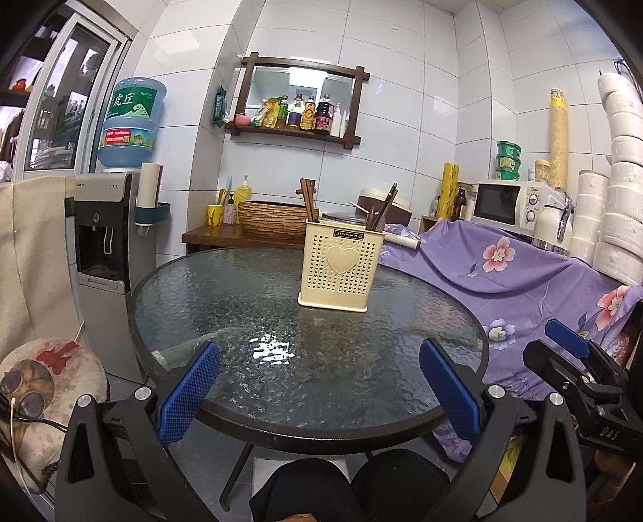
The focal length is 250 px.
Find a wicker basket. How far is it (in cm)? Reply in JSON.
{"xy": [269, 217], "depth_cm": 97.4}
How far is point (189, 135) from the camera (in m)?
0.84
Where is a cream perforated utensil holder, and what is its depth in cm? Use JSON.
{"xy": [338, 268], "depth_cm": 43.7}
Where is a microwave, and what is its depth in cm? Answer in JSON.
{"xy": [506, 203], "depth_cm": 86.9}
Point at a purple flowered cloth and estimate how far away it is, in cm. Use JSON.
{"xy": [502, 273], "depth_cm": 74.0}
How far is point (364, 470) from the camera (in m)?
0.31
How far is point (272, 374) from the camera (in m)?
0.27
